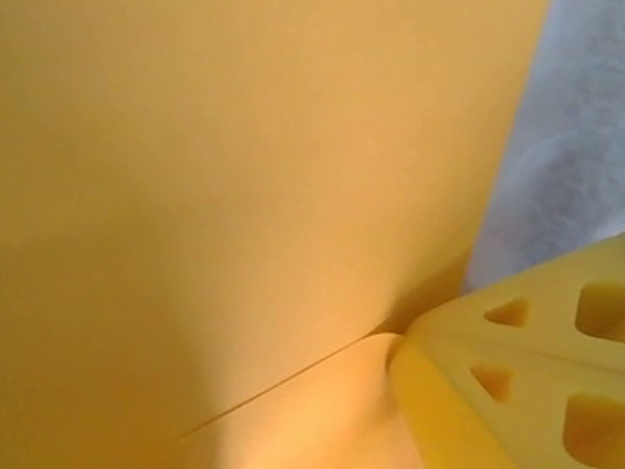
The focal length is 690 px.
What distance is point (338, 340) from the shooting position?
100 millimetres

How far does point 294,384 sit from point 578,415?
0.036 metres

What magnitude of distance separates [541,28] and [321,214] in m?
0.049

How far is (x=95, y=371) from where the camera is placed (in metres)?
0.068

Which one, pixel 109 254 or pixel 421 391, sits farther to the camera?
pixel 421 391

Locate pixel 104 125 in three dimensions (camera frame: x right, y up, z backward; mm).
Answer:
(-18, 10, -58)

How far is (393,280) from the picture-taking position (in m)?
0.105

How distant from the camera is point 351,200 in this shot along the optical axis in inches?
3.52

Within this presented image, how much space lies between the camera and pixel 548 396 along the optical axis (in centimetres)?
9.2

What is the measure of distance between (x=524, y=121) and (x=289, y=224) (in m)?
0.054

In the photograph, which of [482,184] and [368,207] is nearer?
[368,207]

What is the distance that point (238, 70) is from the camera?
0.067 m

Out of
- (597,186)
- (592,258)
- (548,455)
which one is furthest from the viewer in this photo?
(597,186)

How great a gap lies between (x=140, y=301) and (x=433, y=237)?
5.3 centimetres

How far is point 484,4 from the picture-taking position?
9.4cm

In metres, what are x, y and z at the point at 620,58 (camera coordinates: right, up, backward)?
(0.056, 0.032, -0.136)

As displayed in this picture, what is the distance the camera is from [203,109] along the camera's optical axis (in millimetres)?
66

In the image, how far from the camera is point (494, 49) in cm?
10.1

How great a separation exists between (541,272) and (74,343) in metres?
0.073

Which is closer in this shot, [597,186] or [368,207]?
[368,207]

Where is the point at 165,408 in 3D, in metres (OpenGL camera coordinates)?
(-0.017, -0.020, -0.079)

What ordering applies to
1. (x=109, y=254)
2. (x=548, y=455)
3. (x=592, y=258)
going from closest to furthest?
(x=109, y=254) < (x=548, y=455) < (x=592, y=258)

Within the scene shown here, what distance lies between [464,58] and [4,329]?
0.225 ft
